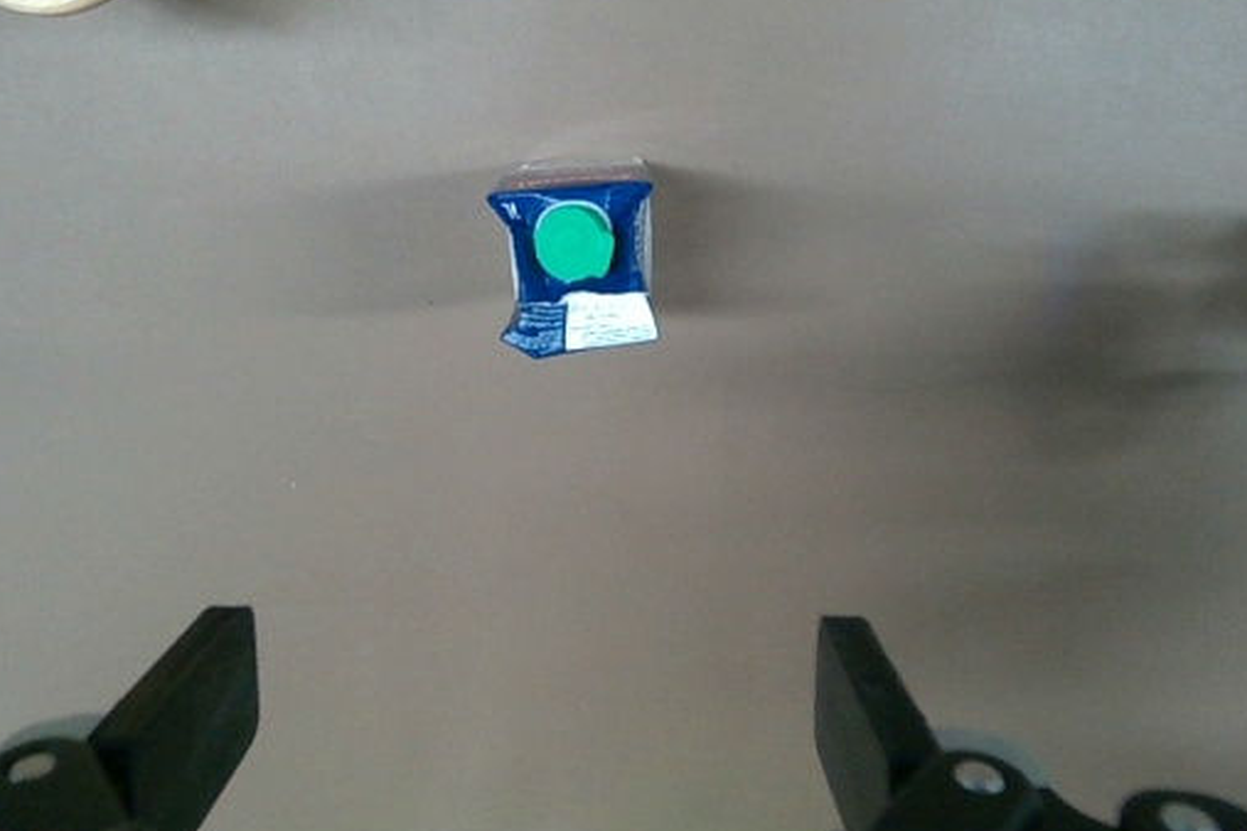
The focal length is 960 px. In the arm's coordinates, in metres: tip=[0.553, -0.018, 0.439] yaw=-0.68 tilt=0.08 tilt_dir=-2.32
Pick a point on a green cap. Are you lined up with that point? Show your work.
Green cap: at (576, 242)
Going straight down, the gripper lands at: (585, 286)
Error right in the image ≈ 0.002 m
Error up in the image ≈ 0.049 m
Image right, in the arm's axes = (cos(yaw), sin(yaw)) = (cos(-0.68), sin(-0.68)) = (0.778, -0.629)
Image up, in the arm's axes = (-sin(yaw), cos(yaw)) = (0.629, 0.778)
Move = error right * image right + error up * image up = 0.002 * (0.778, -0.629) + 0.049 * (0.629, 0.778) = (0.032, 0.037) m
New position = tip + move = (0.553, -0.018) + (0.032, 0.037) = (0.585, 0.019) m
Distance to move = sqrt(0.032^2 + 0.037^2) = 0.049 m
Lined up (within 0.02 m)? 0.049 >= 0.02, so no
